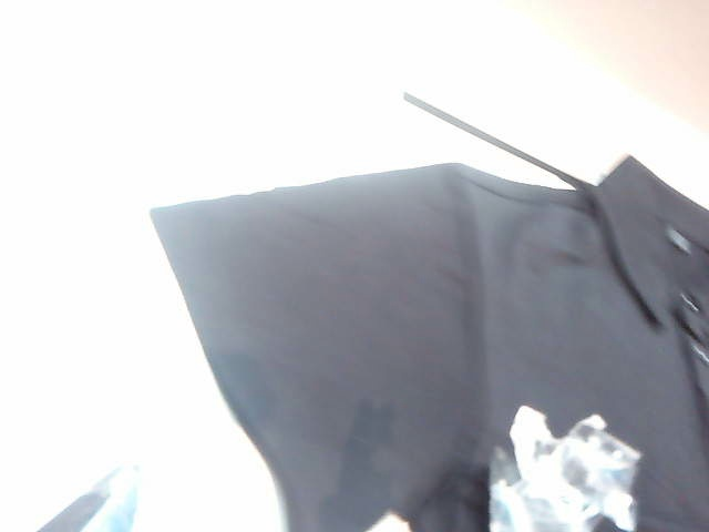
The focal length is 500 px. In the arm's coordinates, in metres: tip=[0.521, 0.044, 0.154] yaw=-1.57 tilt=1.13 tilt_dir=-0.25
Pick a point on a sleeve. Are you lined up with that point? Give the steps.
Sleeve: at (332, 311)
Where the gripper would land if lowered straight down: (190, 518)
Offset right in the image ≈ 0.048 m
Offset up in the image ≈ 0.091 m
Image right, in the arm's axes = (cos(yaw), sin(yaw)) = (cos(-1.57), sin(-1.57)) = (0.001, -1.000)
Image up, in the arm's axes = (-sin(yaw), cos(yaw)) = (1.000, 0.001)
Move = offset right · image right + offset up · image up = 0.048 · (0.001, -1.000) + 0.091 · (1.000, 0.001) = (0.091, -0.048) m
New position = tip + move = (0.521, 0.044) + (0.091, -0.048) = (0.612, -0.004) m
Length of the move = √(0.091² + (-0.048)²) = 0.103 m
Lined up (within 0.02 m)? 0.103 ≥ 0.02, so no
